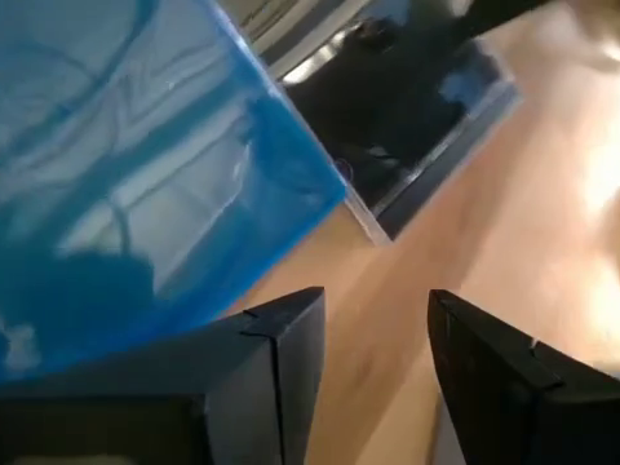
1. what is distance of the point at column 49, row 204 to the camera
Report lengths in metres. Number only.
0.112
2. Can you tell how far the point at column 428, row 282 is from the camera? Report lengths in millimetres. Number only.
178
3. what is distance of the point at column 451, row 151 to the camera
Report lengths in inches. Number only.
7.6
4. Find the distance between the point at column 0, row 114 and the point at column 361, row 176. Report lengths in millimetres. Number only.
113
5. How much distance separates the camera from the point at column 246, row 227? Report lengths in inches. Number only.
5.3
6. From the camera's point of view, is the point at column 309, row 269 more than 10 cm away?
yes
